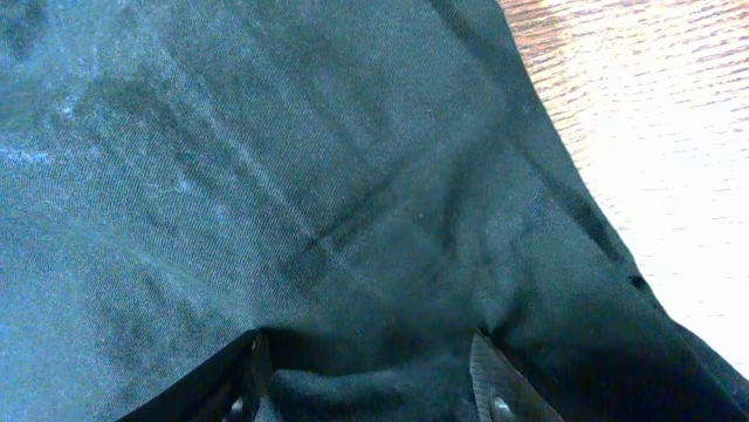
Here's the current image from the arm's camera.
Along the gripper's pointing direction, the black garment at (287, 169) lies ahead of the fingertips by two centimetres.
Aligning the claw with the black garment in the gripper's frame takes two centimetres left and four centimetres up.
